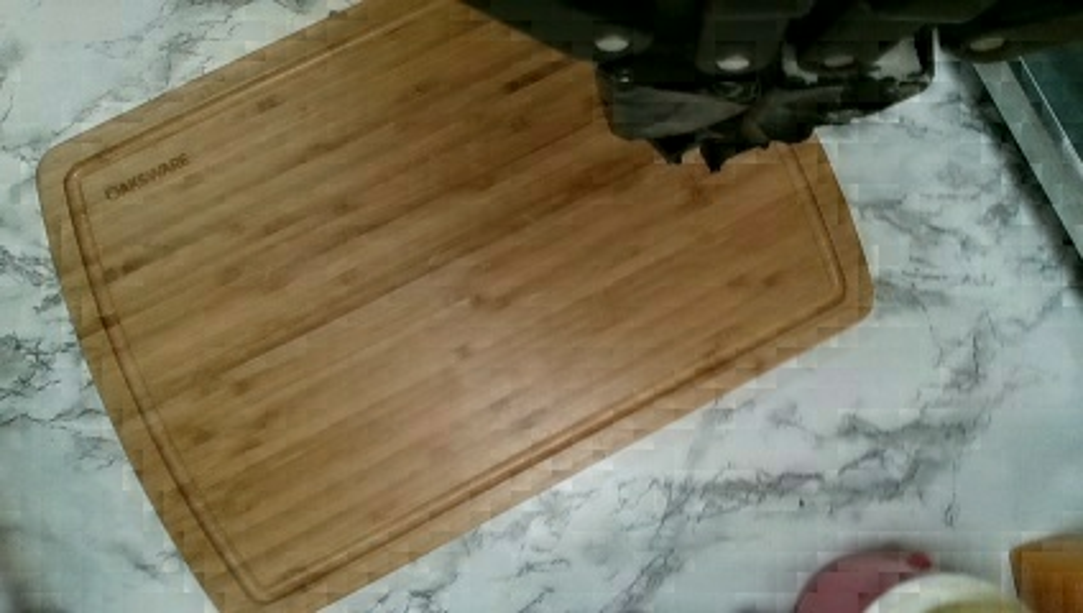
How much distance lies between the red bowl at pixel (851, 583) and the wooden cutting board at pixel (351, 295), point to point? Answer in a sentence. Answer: The 3D distance between the red bowl at pixel (851, 583) and the wooden cutting board at pixel (351, 295) comes to 31.4 cm.
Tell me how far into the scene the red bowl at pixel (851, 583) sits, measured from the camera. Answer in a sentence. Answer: The depth of the red bowl at pixel (851, 583) is 42.3 cm.
